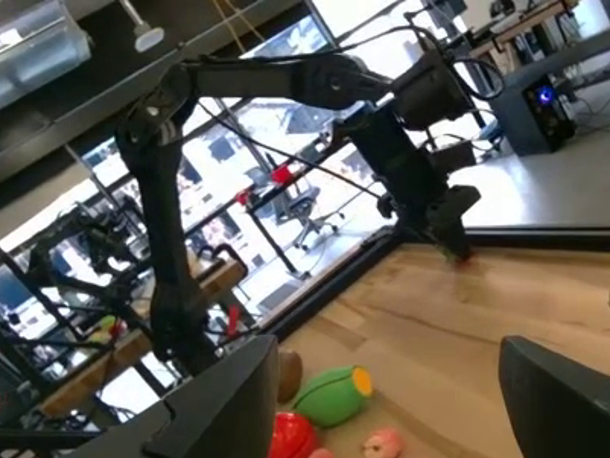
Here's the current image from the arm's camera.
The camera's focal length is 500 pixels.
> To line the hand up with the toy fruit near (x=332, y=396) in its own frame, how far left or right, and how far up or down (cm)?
Left: 3.2 cm and down: 21.4 cm
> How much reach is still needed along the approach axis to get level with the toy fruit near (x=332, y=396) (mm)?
293 mm
